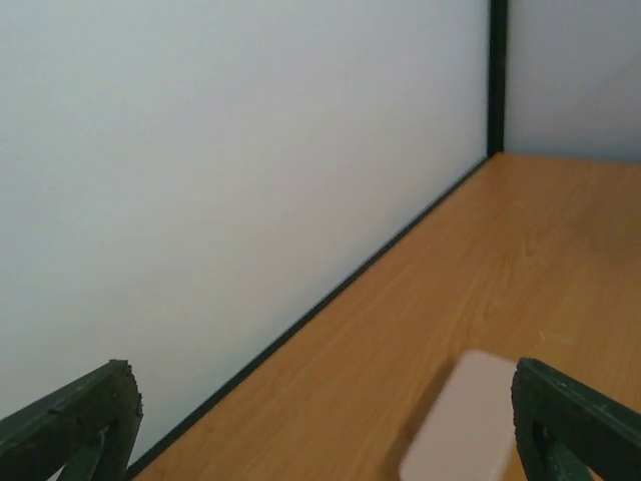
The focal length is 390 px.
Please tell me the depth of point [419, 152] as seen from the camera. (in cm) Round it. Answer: ~72cm
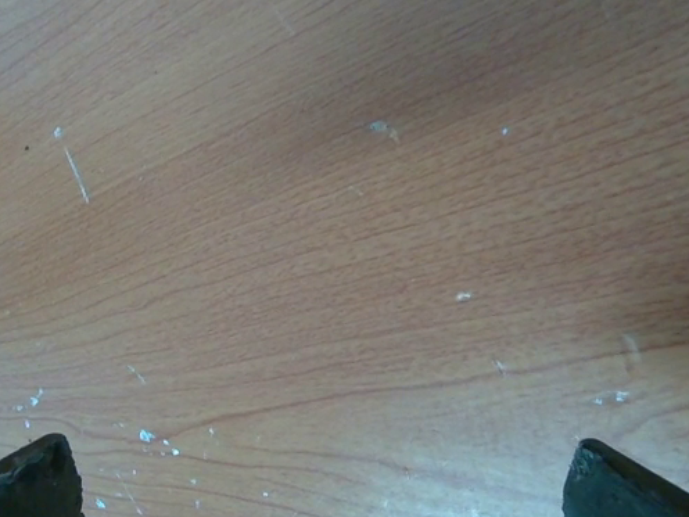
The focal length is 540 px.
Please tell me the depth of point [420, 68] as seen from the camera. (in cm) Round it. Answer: ~13cm
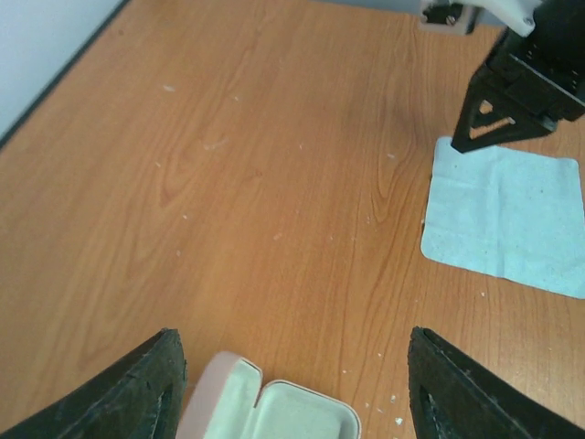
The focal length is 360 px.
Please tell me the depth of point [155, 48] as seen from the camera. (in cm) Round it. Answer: ~44cm
